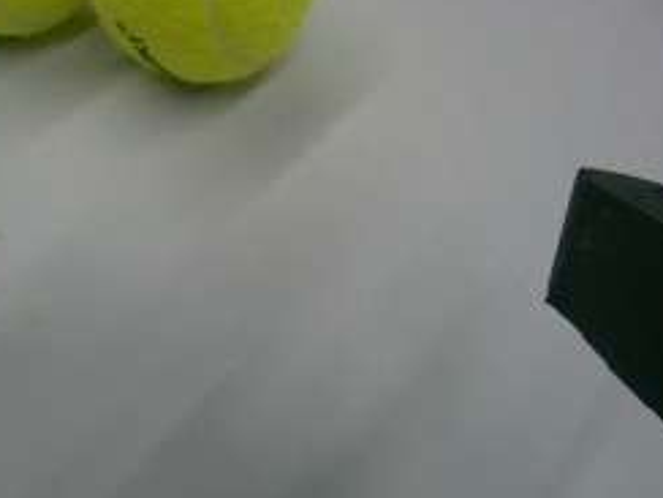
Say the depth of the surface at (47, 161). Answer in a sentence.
I'd estimate 161 mm.
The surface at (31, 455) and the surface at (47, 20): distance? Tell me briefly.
Around 129 mm, point to point.
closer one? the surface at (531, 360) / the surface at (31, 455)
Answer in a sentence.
The surface at (31, 455) sits closer.
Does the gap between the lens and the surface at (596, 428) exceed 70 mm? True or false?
true
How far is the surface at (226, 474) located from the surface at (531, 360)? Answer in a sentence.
The distance is about 78 mm.
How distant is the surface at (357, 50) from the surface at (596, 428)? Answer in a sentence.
They're about 131 mm apart.
